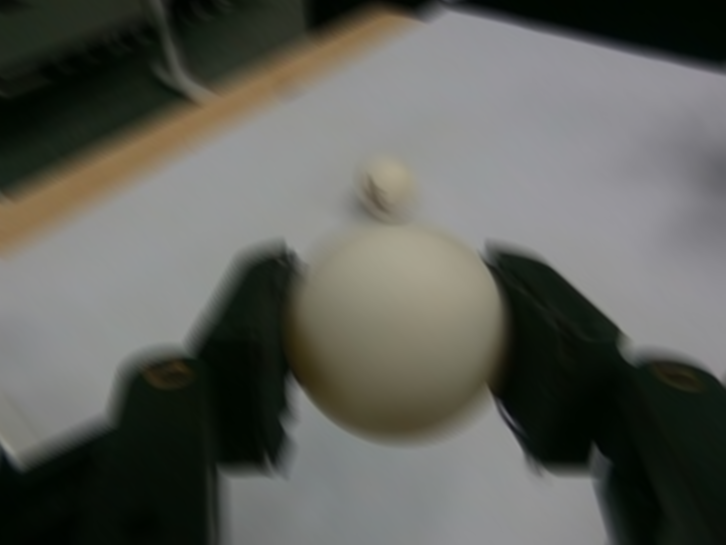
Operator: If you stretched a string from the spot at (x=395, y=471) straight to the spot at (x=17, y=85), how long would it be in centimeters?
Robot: 229.2
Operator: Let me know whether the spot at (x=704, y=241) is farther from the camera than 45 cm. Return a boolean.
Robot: false
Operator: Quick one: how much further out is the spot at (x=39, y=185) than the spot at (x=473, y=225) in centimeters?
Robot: 7.2
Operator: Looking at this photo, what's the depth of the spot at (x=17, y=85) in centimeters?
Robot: 187.1
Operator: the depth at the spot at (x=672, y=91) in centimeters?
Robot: 47.5
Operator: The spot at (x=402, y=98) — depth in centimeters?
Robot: 47.5
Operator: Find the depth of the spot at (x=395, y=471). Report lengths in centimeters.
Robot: 23.3
